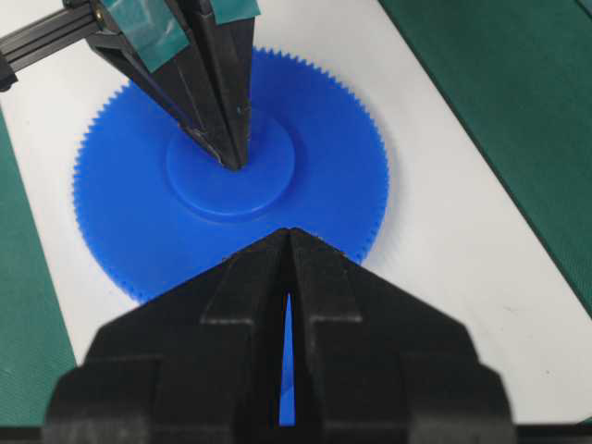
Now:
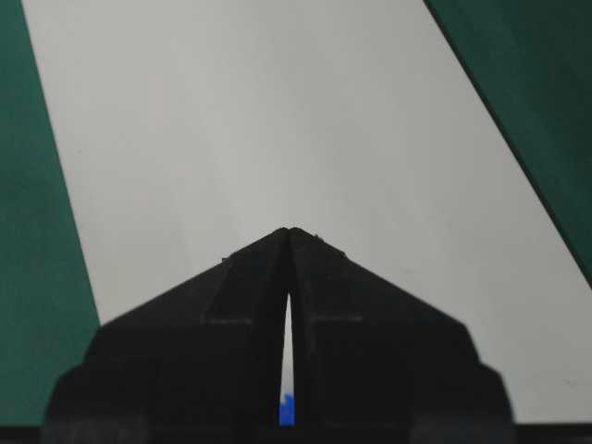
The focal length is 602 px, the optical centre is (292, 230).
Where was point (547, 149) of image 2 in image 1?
[478, 98]
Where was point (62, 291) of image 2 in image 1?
[14, 258]
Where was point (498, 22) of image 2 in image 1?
out of view
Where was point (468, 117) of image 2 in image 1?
[402, 72]
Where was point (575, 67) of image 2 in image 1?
[502, 22]
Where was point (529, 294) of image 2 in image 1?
[466, 229]
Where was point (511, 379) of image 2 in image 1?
[453, 308]
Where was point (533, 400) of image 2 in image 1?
[474, 326]
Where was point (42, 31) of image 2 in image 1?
out of view
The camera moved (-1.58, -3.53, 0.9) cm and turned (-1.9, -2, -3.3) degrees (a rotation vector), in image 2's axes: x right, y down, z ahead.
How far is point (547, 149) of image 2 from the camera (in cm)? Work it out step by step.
Match in image 1: (478, 98)
Lens distortion: small
With the camera's turn undone = (478, 98) rotated by (1.9, 2, 3.3) degrees = (511, 87)
Parallax in y = 87 − 149 = -62 px
Pixels from centre = 87 − 230 = -143 px
Depth = (focal length × move down − pixels from centre × move ahead) / parallax = (602 × (-3.53) − (-143) × 0.9) / (-62) = (-2125.06 − (-128.7)) / (-62) = -1996.36 / (-62) = 32.2 cm
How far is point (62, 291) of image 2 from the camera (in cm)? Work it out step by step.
Match in image 1: (14, 258)
Lens distortion: small
With the camera's turn undone = (14, 258) rotated by (1.9, 2, 3.3) degrees = (39, 223)
Parallax in y = 223 − 291 = -68 px
Pixels from centre = 223 − 230 = -7 px
Depth = (focal length × move down − pixels from centre × move ahead) / parallax = (602 × (-3.53) − (-7) × 0.9) / (-68) = (-2125.06 − (-6.3)) / (-68) = -2118.76 / (-68) = 31.2 cm
